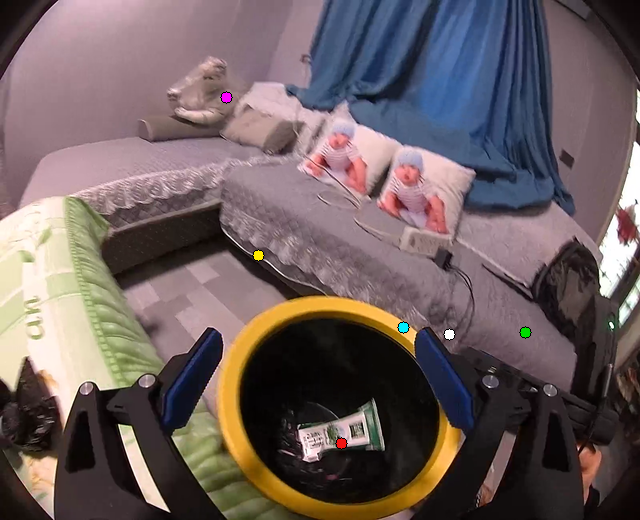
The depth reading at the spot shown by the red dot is 12 inches.
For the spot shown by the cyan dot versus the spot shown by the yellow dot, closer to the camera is the spot shown by the cyan dot.
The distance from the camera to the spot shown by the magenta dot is 56 inches.
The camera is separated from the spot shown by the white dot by 26 inches.
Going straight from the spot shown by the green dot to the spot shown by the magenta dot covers 85 inches.
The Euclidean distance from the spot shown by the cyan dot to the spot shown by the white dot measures 18 inches.
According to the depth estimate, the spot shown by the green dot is 23 inches from the camera.
